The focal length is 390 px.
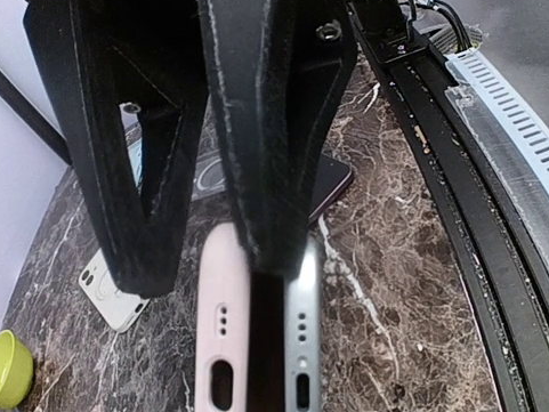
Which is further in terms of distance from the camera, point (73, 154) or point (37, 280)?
point (37, 280)

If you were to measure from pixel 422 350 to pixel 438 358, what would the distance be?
1.3 cm

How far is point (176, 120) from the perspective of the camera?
0.12 meters

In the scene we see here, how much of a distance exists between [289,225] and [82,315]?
1.525 ft

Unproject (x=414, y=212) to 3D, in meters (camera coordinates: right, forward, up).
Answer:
(0.114, 0.306, -0.005)

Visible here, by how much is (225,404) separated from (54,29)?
0.307ft

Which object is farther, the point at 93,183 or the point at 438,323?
the point at 438,323

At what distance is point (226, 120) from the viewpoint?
66mm

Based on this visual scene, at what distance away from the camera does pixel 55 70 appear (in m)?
0.08

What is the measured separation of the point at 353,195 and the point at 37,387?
1.484 feet

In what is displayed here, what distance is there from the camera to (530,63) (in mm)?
344

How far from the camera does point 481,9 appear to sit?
17.85 inches

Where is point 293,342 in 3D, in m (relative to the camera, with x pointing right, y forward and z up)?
(0.004, 0.075, -0.027)

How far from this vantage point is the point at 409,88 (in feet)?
1.35

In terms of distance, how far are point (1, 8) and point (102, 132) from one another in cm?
89.3

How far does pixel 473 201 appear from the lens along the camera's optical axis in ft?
0.93

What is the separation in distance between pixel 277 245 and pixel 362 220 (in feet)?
0.88

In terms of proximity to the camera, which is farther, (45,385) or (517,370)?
(45,385)

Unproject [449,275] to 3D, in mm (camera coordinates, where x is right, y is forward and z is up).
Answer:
(124, 256, -48)

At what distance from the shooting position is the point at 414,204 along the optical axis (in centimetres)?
31.1

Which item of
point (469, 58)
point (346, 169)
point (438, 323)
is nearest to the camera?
point (438, 323)

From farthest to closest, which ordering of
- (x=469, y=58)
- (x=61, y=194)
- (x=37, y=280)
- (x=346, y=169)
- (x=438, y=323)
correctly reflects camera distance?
1. (x=61, y=194)
2. (x=37, y=280)
3. (x=469, y=58)
4. (x=346, y=169)
5. (x=438, y=323)

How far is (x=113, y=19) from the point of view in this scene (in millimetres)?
91
